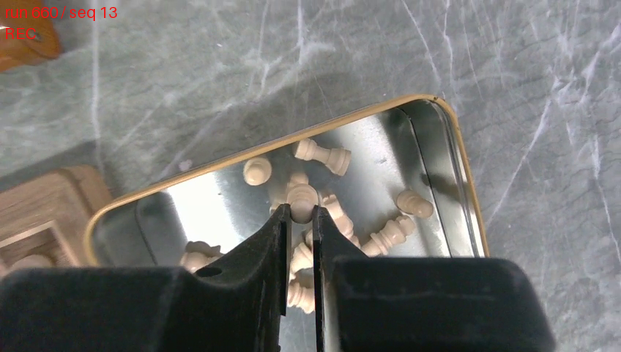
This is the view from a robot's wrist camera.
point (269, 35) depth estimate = 0.19 meters.
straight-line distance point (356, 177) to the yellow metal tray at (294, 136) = 0.07 meters.
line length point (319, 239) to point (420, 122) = 0.12 meters.
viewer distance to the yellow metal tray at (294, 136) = 0.14 meters.
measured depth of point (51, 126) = 0.18 meters.
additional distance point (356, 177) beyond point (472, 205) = 0.04 meters.
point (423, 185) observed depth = 0.21 meters.
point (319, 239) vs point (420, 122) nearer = Point (319, 239).
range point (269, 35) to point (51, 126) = 0.14 meters.
